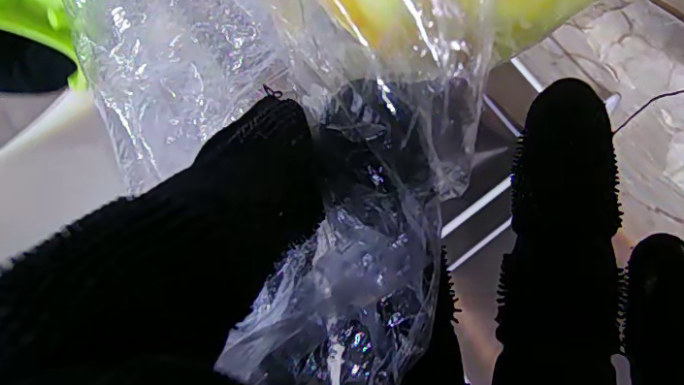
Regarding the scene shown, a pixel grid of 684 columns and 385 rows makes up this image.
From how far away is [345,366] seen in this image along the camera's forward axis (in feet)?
0.355

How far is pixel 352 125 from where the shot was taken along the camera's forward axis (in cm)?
10.7

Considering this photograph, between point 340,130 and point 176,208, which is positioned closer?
point 176,208

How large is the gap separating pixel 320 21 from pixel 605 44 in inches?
7.38

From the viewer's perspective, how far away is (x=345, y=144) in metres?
0.108

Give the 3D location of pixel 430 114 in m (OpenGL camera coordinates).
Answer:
(0.018, 0.016, -0.105)

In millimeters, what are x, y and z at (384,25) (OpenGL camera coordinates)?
(9, 32, -102)

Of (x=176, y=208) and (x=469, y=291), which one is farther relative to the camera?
(x=469, y=291)

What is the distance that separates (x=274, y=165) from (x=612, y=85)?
0.766 feet

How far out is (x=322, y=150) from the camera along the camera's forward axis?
108 mm

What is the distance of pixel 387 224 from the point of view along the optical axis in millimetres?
109

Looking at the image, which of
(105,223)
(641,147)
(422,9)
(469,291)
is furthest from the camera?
(469,291)

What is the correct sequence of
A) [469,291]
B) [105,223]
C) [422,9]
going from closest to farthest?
[105,223], [422,9], [469,291]

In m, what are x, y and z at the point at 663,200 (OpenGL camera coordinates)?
(0.218, -0.006, -0.331)

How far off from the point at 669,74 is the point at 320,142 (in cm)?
17.5

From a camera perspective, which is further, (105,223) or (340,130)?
(340,130)

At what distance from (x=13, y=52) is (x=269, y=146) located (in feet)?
0.658

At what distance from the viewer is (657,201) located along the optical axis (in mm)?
344

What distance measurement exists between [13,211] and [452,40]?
3.432ft

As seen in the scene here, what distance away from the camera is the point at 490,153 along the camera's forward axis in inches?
23.68

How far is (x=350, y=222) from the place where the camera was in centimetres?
11.1

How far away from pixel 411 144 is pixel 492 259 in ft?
1.483

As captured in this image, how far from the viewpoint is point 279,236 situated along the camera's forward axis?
0.089 meters
